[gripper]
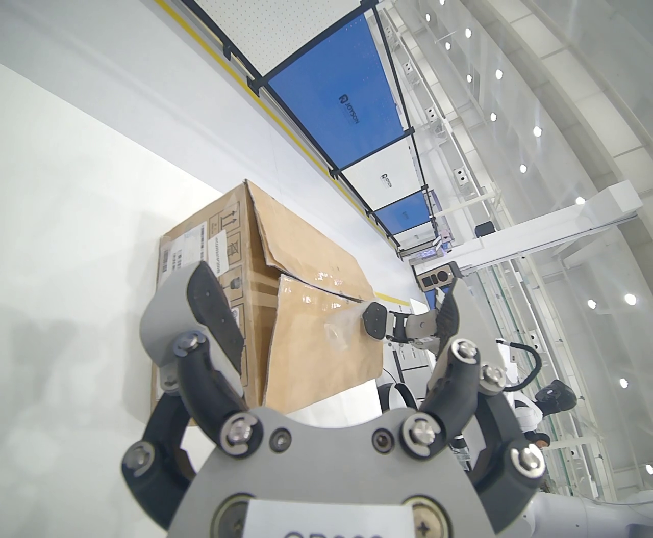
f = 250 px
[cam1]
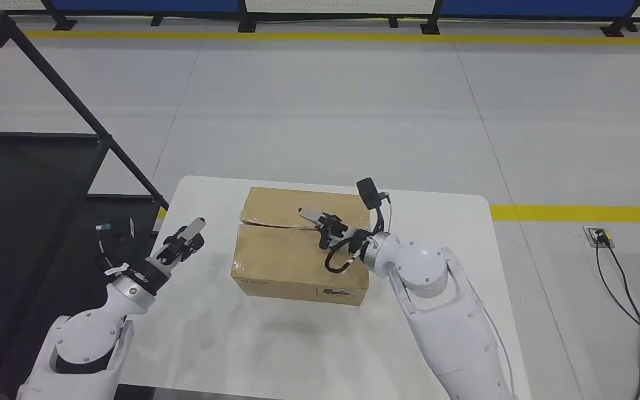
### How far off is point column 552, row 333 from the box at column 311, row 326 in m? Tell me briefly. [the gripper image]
8.06 meters or so.

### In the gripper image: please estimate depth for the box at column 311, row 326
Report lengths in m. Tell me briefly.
It's 0.28 meters away.

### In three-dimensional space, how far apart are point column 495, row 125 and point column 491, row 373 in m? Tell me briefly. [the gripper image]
~8.06 meters

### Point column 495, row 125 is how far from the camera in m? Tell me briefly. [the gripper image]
5.94 meters from the camera.

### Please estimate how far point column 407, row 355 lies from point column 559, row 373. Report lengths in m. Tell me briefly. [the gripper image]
That's roughly 5.73 meters.

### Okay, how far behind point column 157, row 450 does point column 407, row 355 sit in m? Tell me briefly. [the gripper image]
Estimated 2.84 meters.

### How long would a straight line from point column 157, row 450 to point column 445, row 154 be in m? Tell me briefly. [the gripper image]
They're about 7.62 meters apart.

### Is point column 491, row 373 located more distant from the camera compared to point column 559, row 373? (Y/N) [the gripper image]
N

